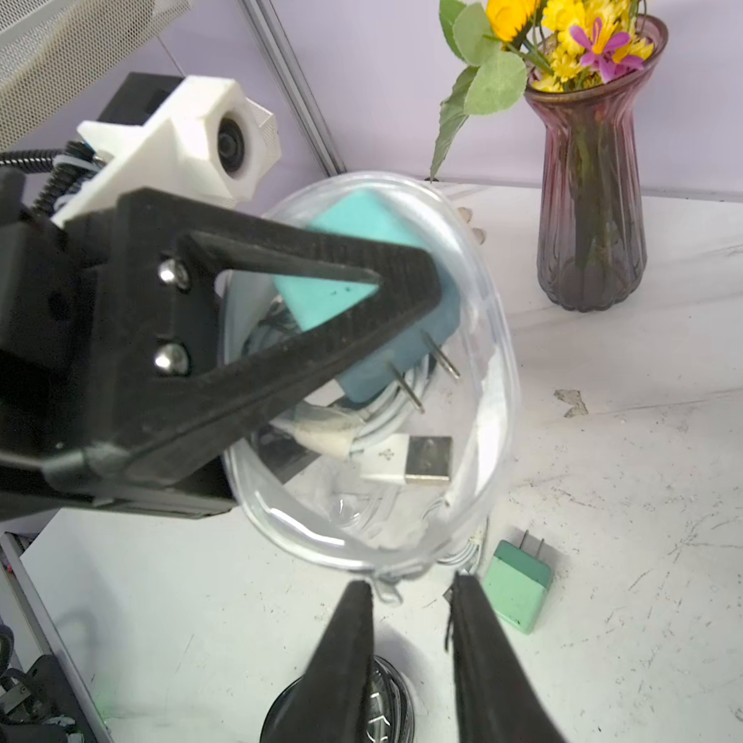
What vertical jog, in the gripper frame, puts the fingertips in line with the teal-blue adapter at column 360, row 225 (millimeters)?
Move the gripper 67 mm up.
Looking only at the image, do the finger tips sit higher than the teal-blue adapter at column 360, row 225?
No.
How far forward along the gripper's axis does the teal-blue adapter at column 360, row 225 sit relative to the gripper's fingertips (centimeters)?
The teal-blue adapter at column 360, row 225: 6 cm.
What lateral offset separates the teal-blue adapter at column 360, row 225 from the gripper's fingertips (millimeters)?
Just about 15 mm left.
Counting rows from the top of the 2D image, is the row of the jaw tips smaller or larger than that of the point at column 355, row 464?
The row number is larger for the jaw tips.
